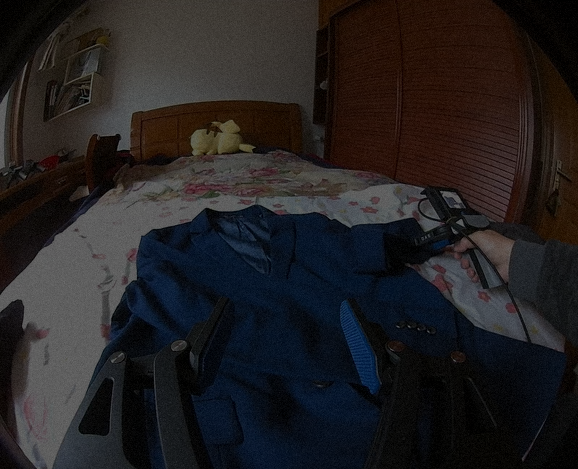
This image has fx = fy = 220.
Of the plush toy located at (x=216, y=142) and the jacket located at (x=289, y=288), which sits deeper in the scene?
The farther one is the plush toy.
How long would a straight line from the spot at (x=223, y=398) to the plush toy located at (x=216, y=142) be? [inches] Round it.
66 inches
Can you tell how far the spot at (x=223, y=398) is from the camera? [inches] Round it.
Its depth is about 6 inches.
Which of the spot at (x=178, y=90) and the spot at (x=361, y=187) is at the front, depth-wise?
The spot at (x=361, y=187).
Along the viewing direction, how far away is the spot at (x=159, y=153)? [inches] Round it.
Maybe 60 inches.
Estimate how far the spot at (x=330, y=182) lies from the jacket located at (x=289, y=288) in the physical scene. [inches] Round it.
Close to 27 inches.
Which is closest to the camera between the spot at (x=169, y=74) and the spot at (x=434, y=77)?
The spot at (x=434, y=77) is nearer.
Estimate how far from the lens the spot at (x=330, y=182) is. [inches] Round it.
Looks like 35 inches.
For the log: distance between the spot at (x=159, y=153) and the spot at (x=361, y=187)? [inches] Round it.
Looks like 62 inches.
